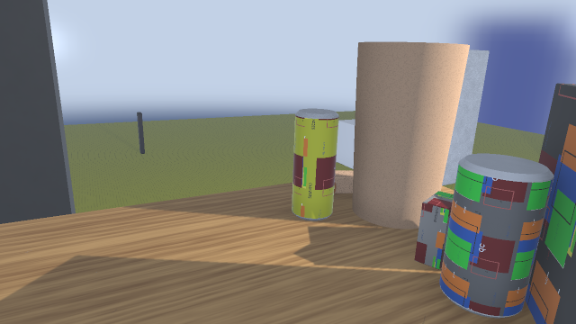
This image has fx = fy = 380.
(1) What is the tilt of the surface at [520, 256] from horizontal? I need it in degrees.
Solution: 90
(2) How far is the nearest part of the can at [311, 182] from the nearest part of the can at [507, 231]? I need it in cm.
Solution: 15.8
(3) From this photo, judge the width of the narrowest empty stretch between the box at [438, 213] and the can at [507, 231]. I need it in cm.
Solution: 1.1
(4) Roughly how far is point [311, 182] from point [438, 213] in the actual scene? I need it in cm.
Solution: 15.1
